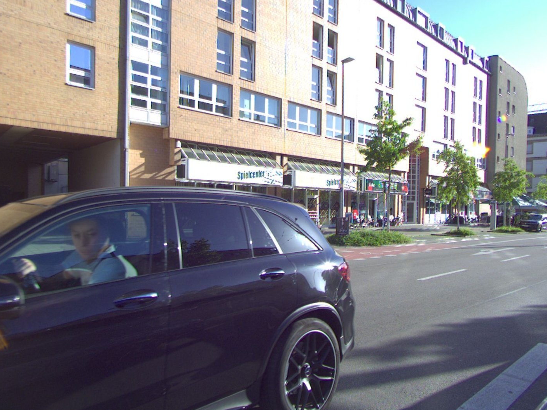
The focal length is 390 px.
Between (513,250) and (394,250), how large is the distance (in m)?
4.69

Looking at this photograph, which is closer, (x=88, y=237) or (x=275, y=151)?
(x=88, y=237)

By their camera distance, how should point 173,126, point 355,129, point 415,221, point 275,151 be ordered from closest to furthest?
point 173,126
point 275,151
point 355,129
point 415,221

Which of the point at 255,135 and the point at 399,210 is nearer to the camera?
the point at 255,135

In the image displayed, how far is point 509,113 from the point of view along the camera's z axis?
168 ft

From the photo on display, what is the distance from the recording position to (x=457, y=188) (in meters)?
29.6

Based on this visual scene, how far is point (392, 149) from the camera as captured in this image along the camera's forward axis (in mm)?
20071

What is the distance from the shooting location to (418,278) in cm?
894

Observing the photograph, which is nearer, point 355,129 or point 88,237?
point 88,237

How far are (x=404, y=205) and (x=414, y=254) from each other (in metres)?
24.4

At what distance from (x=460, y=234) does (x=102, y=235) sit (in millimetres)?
28295

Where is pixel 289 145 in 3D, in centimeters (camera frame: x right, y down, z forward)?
(98, -359, 2441)

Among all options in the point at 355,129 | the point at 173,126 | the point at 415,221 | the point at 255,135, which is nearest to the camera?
the point at 173,126

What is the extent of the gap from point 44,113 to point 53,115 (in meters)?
0.33

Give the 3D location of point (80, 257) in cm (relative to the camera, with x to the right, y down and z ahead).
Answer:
(-165, 43, 318)

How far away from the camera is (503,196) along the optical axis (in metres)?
34.7

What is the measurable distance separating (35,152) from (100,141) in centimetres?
754

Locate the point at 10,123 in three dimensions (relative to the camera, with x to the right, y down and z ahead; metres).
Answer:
(-9.88, -2.96, 13.86)

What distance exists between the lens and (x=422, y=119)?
4065 cm

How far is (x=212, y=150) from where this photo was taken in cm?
2056

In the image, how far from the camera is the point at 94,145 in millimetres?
19425

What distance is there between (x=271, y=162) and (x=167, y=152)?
21.3 ft

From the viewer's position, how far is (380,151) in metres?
22.3
